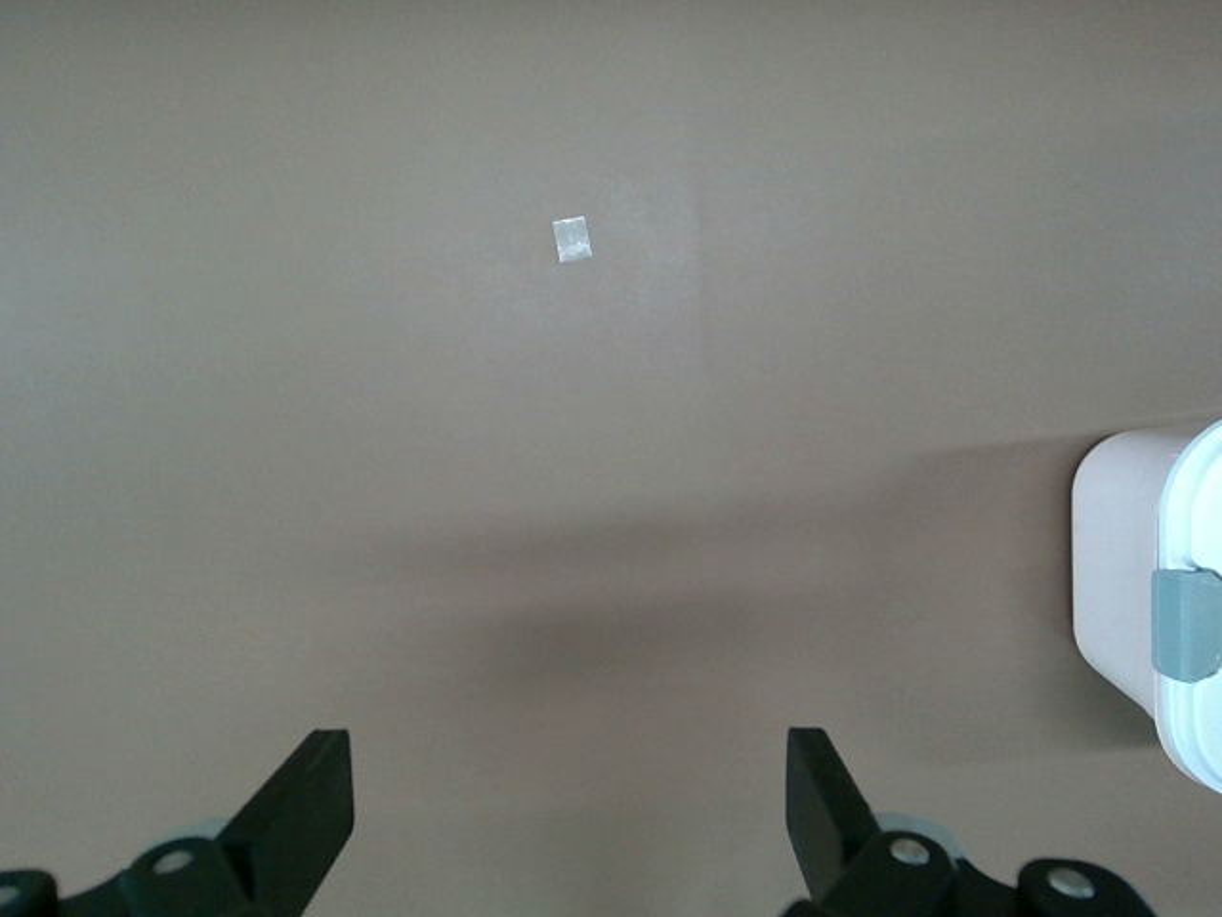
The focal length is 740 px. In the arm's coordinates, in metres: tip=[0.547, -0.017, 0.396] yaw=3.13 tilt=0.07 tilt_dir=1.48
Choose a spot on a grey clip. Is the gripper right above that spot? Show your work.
Grey clip: at (1186, 597)
Where the gripper would land: (606, 464)
Error right in the image ≈ 0.338 m
Error up in the image ≈ -0.061 m
Image right, in the arm's axes = (cos(yaw), sin(yaw)) = (cos(3.13), sin(3.13)) = (-1.000, 0.012)
Image up, in the arm's axes = (-sin(yaw), cos(yaw)) = (-0.012, -1.000)
Move = error right · image right + error up · image up = 0.338 · (-1.000, 0.012) + (-0.061) · (-0.012, -1.000) = (-0.337, 0.065) m
Goal = tip + move = (0.547, -0.017) + (-0.337, 0.065) = (0.210, 0.048) m
Distance to move = √((-0.337)² + 0.065²) = 0.343 m
Lined up (within 0.02 m)? 0.343 ≥ 0.02, so no
